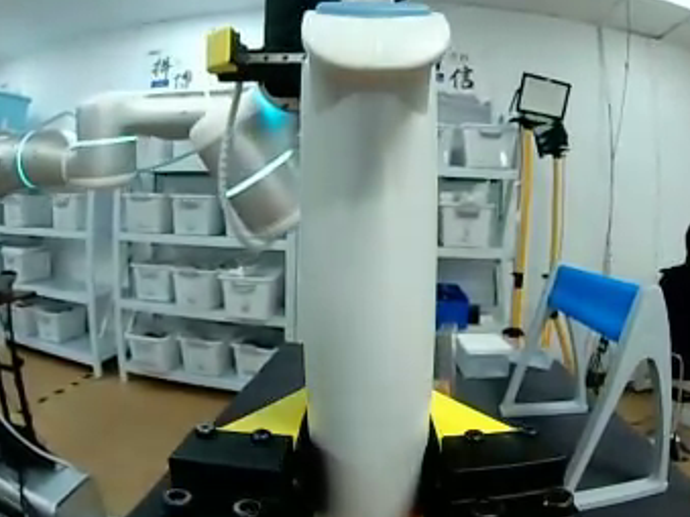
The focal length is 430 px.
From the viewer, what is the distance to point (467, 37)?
8.404 feet

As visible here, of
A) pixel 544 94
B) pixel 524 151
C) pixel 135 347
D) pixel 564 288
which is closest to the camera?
pixel 564 288

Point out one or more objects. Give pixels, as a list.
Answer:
- white pipette (363, 292)

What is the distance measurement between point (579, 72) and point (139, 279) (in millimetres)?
3252

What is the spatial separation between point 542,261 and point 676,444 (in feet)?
4.795

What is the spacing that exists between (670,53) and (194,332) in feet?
13.542

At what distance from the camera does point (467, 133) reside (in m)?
2.122

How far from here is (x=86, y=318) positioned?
9.523ft

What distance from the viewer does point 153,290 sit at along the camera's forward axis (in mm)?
2464

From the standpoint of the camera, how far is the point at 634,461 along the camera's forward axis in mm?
460

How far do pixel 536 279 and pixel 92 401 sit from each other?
2850 mm

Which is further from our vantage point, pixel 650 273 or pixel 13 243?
pixel 13 243

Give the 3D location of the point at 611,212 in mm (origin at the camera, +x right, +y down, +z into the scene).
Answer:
(1815, -297, 2519)

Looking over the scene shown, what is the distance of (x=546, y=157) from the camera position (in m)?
2.535

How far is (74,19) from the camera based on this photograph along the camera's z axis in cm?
256.0

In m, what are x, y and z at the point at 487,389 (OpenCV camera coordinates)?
(0.281, 0.266, 0.800)

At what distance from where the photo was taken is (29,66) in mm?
2973

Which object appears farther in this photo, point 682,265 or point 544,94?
point 544,94
